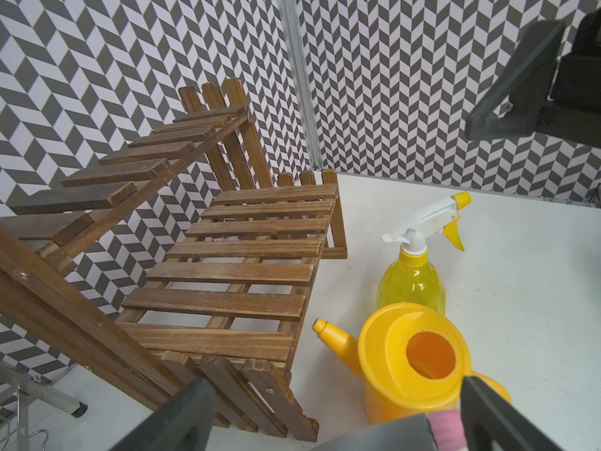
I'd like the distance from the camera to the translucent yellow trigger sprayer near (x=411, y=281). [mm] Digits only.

291

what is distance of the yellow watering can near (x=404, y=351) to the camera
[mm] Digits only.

215

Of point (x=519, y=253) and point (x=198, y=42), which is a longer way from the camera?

point (x=198, y=42)

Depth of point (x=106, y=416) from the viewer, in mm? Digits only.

353

